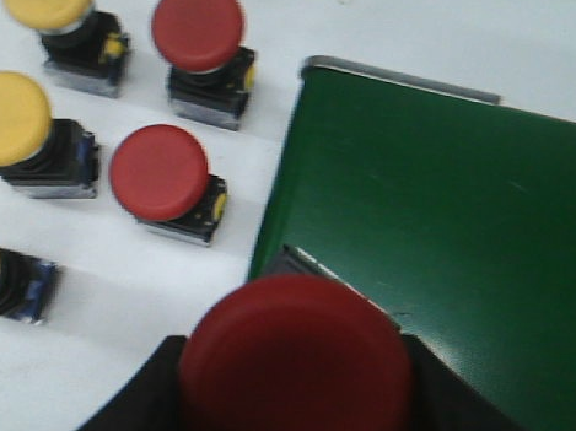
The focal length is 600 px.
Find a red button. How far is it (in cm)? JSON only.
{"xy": [296, 393], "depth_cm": 9.7}
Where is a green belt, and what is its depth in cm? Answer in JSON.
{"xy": [482, 252], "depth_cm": 22.9}
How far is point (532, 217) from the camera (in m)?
0.232
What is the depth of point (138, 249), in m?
0.299
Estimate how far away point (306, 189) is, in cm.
23.4
